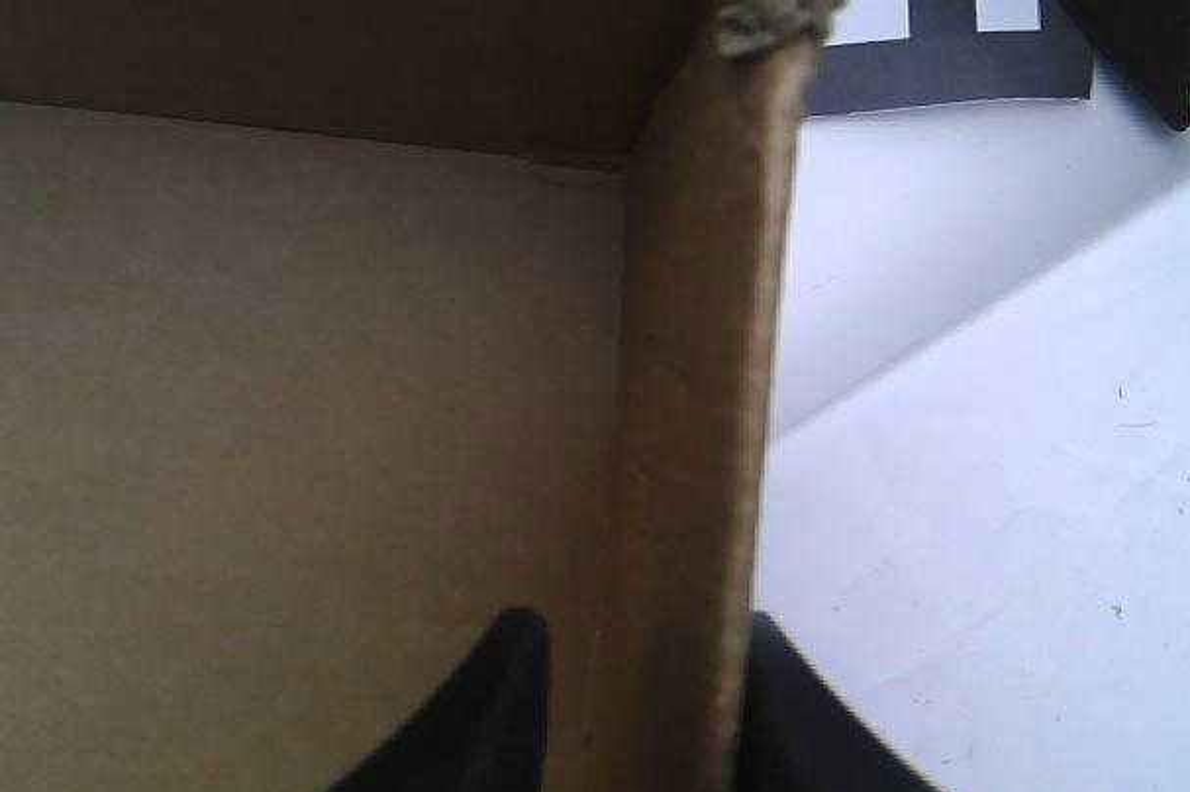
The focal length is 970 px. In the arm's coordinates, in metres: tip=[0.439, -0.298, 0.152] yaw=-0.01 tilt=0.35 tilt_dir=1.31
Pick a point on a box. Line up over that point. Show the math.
Box: at (389, 289)
Where the gripper would land: (601, 584)
Gap right in the image: about -0.041 m
Gap up in the image: about 0.055 m
Image right, in the arm's axes = (cos(yaw), sin(yaw)) = (cos(-0.01), sin(-0.01)) = (1.000, -0.010)
Image up, in the arm's axes = (-sin(yaw), cos(yaw)) = (0.010, 1.000)
Move = gap right * image right + gap up * image up = -0.041 * (1.000, -0.010) + 0.055 * (0.010, 1.000) = (-0.040, 0.055) m
Target = tip + move = (0.439, -0.298) + (-0.040, 0.055) = (0.399, -0.243) m
Length of the move = sqrt((-0.040)^2 + 0.055^2) = 0.068 m
Lined up already (within 0.02 m)? 0.068 >= 0.02, so no
